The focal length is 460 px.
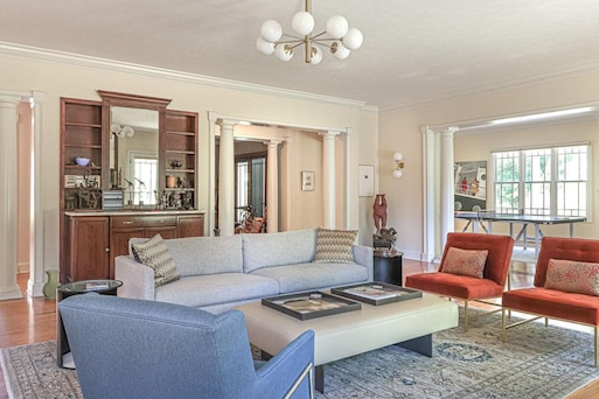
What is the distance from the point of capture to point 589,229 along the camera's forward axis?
959cm

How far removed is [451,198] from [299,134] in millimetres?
3226

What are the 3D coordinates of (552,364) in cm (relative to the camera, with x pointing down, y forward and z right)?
(114, 326, 175)

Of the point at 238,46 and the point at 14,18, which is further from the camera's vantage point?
the point at 238,46

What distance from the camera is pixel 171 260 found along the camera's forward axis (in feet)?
12.8

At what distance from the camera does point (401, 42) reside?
15.8 ft

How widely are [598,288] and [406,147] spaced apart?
488 centimetres

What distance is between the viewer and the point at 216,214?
24.7 ft

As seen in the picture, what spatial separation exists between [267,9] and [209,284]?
7.80 feet

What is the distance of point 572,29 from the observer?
14.5 ft

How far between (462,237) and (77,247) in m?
4.04

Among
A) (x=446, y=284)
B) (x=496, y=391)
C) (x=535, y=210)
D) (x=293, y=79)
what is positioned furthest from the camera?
(x=535, y=210)

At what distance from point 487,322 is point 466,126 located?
394cm

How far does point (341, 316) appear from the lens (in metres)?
2.95

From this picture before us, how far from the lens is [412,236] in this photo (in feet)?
26.8

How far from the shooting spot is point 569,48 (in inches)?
196

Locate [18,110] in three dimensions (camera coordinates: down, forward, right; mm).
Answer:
(-1262, 6491, -3968)

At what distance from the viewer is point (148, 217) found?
546 centimetres

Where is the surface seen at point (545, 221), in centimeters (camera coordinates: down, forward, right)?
(33, 730, 385)

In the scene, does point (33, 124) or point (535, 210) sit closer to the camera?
point (33, 124)

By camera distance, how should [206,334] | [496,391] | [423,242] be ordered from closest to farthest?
[206,334] → [496,391] → [423,242]

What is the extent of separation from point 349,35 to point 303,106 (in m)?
4.10

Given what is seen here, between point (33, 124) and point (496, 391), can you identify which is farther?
point (33, 124)
